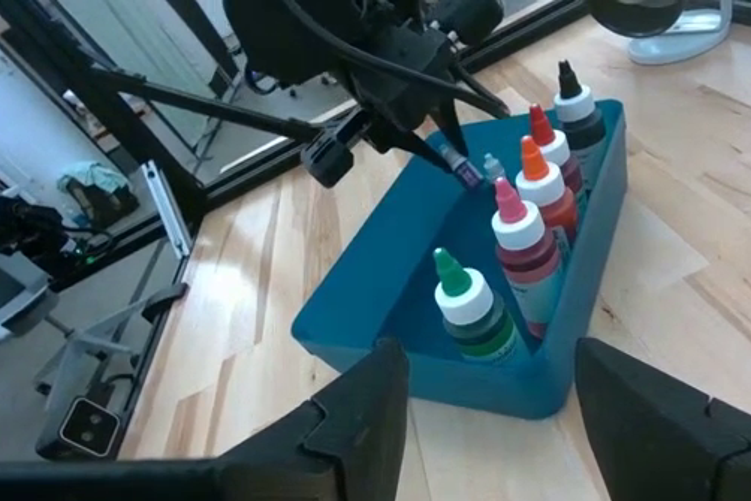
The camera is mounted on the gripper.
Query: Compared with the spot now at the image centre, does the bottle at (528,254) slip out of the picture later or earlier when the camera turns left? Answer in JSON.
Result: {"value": "earlier"}
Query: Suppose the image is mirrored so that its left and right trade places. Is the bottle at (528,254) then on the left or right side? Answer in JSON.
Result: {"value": "left"}
